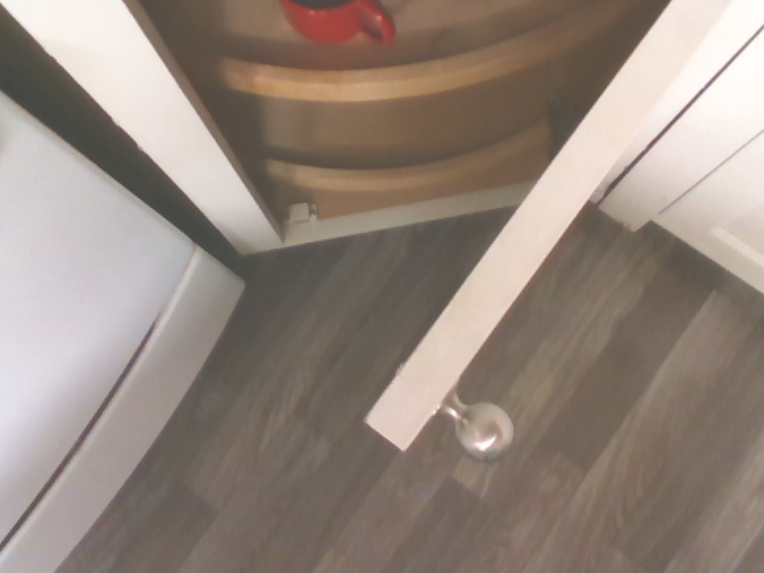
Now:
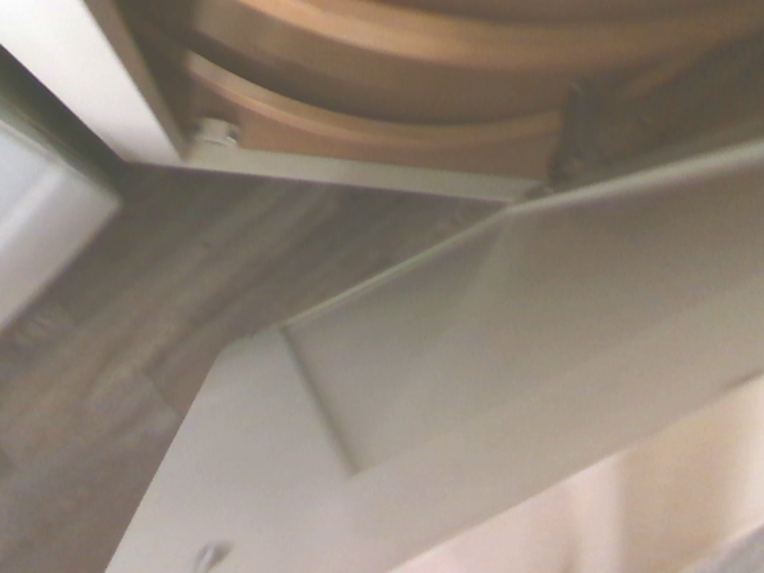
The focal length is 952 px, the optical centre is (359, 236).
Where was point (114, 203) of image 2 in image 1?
[241, 286]
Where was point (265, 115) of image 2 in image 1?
[332, 190]
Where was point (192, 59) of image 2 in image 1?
[270, 163]
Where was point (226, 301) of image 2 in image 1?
[343, 344]
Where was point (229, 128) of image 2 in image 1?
[308, 207]
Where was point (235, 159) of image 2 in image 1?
[319, 229]
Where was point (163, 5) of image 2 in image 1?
[239, 132]
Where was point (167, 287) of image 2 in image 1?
[296, 345]
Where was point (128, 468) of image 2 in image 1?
[304, 494]
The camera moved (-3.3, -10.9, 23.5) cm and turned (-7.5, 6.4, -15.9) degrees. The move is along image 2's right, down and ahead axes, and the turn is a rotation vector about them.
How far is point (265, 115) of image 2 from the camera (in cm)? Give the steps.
Same point in image 1: (332, 190)
Lens distortion: small
Corrected for the turn = (332, 190) rotated by (7.5, -6.4, 15.9) degrees = (256, 43)
Disparity in y = 43 - 115 = -72 px
Pixels from centre = 43 - 236 = -193 px
Depth = (focal length · move down - pixels from centre · move ahead) / disparity = (952 · (-10.9) - (-193) · 23.5) / (-72) = (-10376.8 - (-4535.5)) / (-72) = -5841.3 / (-72) = 81.1 cm
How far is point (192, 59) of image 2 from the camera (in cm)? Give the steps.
Same point in image 1: (270, 163)
Lens distortion: small
Corrected for the turn = (270, 163) rotated by (7.5, -6.4, 15.9) degrees = (201, -3)
Disparity in y = -3 - 59 = -62 px
Pixels from centre = -3 - 236 = -239 px
Depth = (focal length · move down - pixels from centre · move ahead) / disparity = (952 · (-10.9) - (-239) · 23.5) / (-62) = (-10376.8 - (-5616.5)) / (-62) = -4760.3 / (-62) = 76.8 cm
